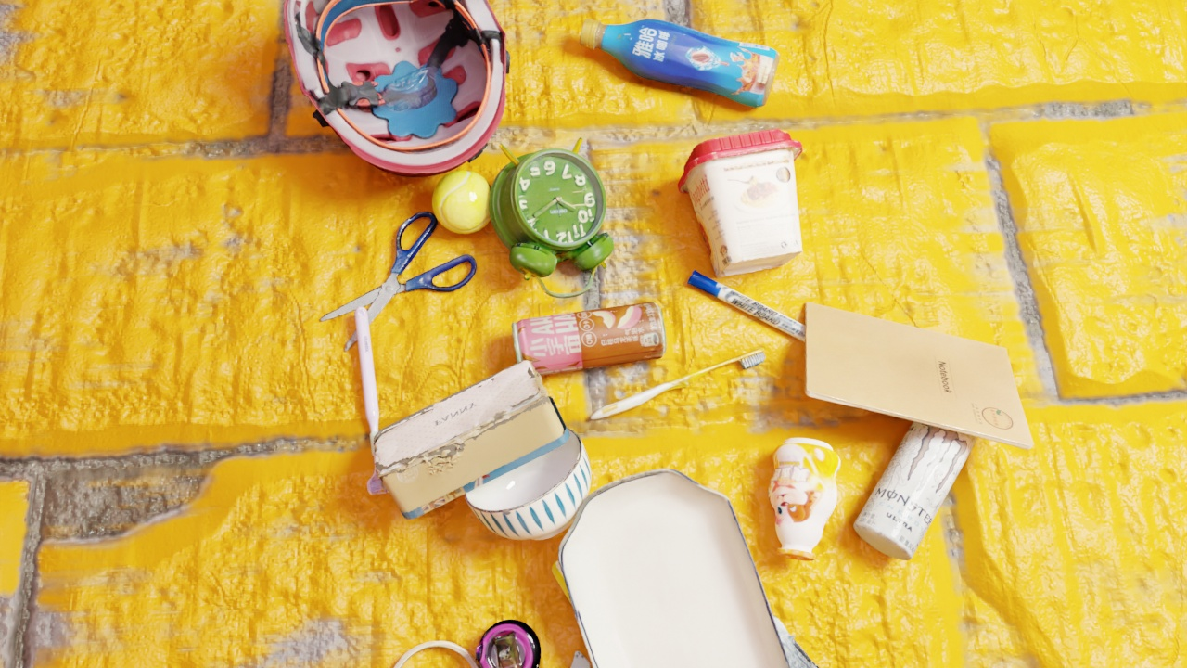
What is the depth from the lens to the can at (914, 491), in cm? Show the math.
Edges: (945, 430), (877, 550)
Actual size parallel to the image plane ≈ 13.0 cm
Apparent size = √((945 − 877)² + (550 − 430)²) = 138 px
Focal length ≈ 850 px
Depth = focal length × actual size / apparent size = 850 × 13.0 / 138 = 80.1 cm
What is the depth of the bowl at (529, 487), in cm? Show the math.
Edges: (474, 514), (586, 450)
Actual size parallel to the image plane ≈ 11.8 cm
Apparent size = √((586 − 474)² + (514 − 450)²) = 129 px
Depth = focal length × actual size / apparent size = 850 × 11.8 / 129 = 77.8 cm
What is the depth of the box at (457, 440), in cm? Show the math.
Edges: (382, 482), (551, 398)
Actual size parallel to the image plane ≈ 17.4 cm
Apparent size = √((551 − 382)² + (482 − 398)²) = 189 px
Depth = focal length × actual size / apparent size = 850 × 17.4 / 189 = 78.3 cm
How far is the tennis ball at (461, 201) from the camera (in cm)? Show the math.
Edges: (460, 168), (460, 234)
Actual size parallel to the image plane ≈ 6.8 cm
Apparent size = 234 − 168 = 66 px
Depth = focal length × actual size / apparent size = 850 × 6.8 / 66 = 87.6 cm
